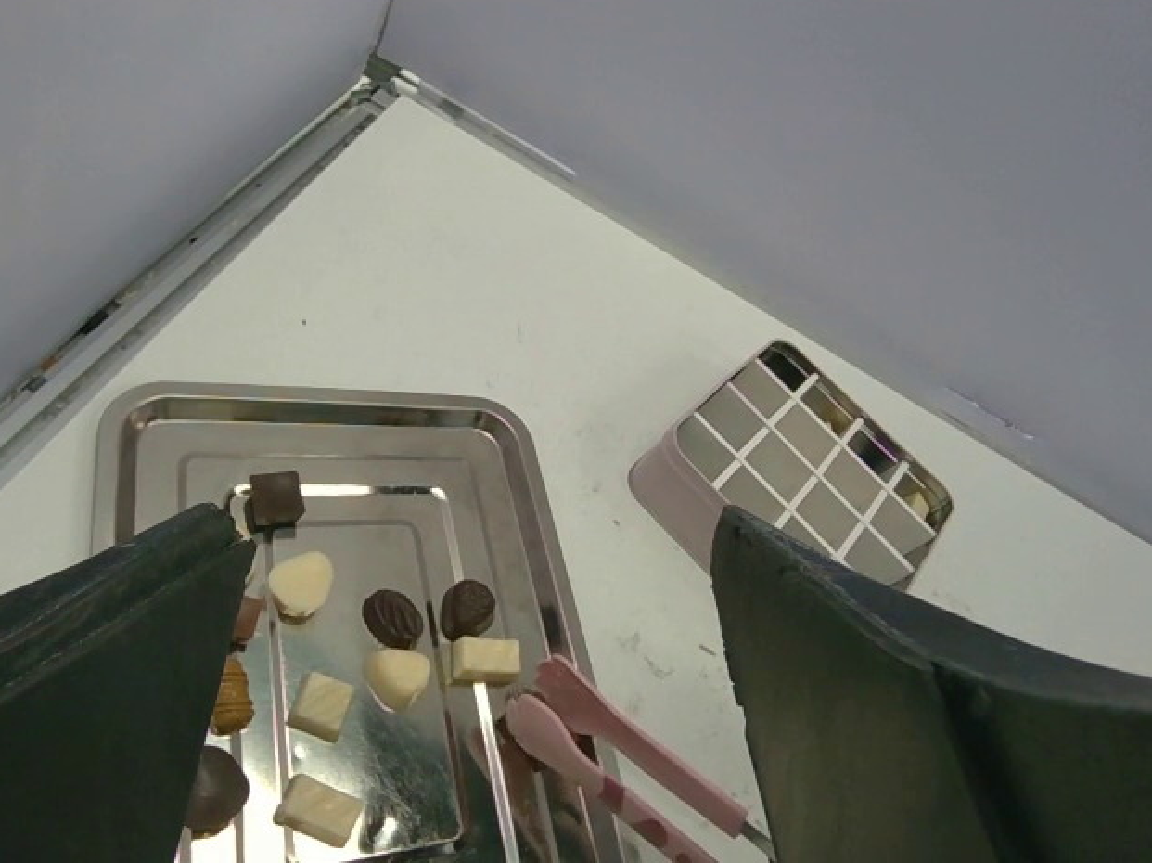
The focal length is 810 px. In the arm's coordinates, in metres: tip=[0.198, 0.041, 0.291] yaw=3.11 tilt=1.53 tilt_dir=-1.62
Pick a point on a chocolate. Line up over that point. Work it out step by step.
Chocolate: at (394, 620)
Spot straight below the gripper: (256, 809)
Gap right in the image ≈ 0.053 m
Gap up in the image ≈ 0.096 m
Image right, in the arm's axes = (cos(yaw), sin(yaw)) = (cos(3.11), sin(3.11)) = (-1.000, 0.032)
Image up, in the arm's axes = (-sin(yaw), cos(yaw)) = (-0.032, -1.000)
Move = gap right · image right + gap up · image up = 0.053 · (-1.000, 0.032) + 0.096 · (-0.032, -1.000) = (-0.056, -0.094) m
Goal = tip + move = (0.198, 0.041) + (-0.056, -0.094) = (0.142, -0.053) m
Length of the move = √((-0.056)² + (-0.094)²) = 0.109 m
Lined up before moving (within 0.02 m)? 0.109 ≥ 0.02, so no
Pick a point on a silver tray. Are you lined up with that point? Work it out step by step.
Silver tray: at (416, 464)
Spot straight below the gripper: (256, 809)
Gap right in the image ≈ 0.062 m
Gap up in the image ≈ 0.204 m
Image right, in the arm's axes = (cos(yaw), sin(yaw)) = (cos(3.11), sin(3.11)) = (-1.000, 0.032)
Image up, in the arm's axes = (-sin(yaw), cos(yaw)) = (-0.032, -1.000)
Move = gap right · image right + gap up · image up = 0.062 · (-1.000, 0.032) + 0.204 · (-0.032, -1.000) = (-0.069, -0.202) m
Goal = tip + move = (0.198, 0.041) + (-0.069, -0.202) = (0.129, -0.161) m
Length of the move = √((-0.069)² + (-0.202)²) = 0.213 m
Lined up (within 0.02 m)? 0.213 ≥ 0.02, so no
